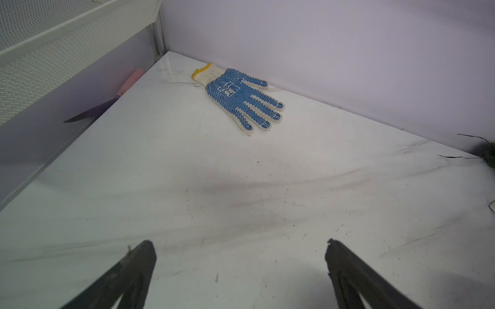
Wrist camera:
Tell me the up/down offset of the blue-dotted glove relative to the end effector's line of sight in the wrist image.
up by 0.6cm

Given the gripper's current pointing direction, how far ahead of the fingertips is the blue-dotted glove?
approximately 32.9cm

